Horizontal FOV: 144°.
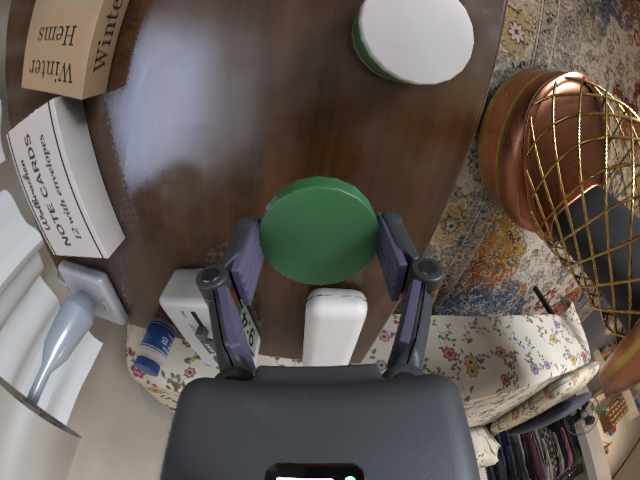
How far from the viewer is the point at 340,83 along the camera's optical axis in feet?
0.47

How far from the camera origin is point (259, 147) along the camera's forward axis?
0.559ft

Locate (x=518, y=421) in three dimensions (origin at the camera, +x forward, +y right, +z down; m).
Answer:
(0.729, 0.945, 0.864)

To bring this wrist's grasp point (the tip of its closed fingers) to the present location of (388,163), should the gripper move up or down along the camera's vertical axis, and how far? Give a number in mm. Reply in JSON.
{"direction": "up", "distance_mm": 58}

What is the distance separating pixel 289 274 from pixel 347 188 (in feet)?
0.20

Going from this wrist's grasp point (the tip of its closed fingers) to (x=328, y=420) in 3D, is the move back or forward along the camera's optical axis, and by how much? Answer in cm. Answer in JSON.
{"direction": "back", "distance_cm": 9.3}

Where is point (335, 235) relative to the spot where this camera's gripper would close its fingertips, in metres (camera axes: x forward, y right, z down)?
(-0.003, 0.009, -0.004)

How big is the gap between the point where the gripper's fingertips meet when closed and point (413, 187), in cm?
9.9

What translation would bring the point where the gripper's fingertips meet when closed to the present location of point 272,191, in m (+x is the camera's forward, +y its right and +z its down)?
(0.055, -0.036, -0.039)

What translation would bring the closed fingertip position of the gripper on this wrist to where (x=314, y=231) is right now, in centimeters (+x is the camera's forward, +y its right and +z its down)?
(-0.5, -0.2, -0.6)

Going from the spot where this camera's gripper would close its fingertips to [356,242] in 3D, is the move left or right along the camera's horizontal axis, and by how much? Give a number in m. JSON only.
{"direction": "right", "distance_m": 0.020}

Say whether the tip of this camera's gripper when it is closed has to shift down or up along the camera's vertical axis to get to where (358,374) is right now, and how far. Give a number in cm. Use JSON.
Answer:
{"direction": "down", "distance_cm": 3.2}

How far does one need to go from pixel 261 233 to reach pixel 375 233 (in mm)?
60

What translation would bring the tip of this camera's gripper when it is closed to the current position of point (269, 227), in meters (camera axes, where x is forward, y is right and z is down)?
(-0.006, -0.026, -0.008)

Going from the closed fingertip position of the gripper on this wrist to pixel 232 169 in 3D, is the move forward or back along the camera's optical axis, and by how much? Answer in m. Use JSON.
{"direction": "forward", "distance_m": 0.043}

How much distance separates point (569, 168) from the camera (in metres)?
0.49

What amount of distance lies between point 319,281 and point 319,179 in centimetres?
6.2

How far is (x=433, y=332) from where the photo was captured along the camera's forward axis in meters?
0.74

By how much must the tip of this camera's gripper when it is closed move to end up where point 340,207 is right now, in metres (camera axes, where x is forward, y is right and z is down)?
(-0.013, 0.010, -0.018)

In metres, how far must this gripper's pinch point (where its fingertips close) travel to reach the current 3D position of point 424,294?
0.07
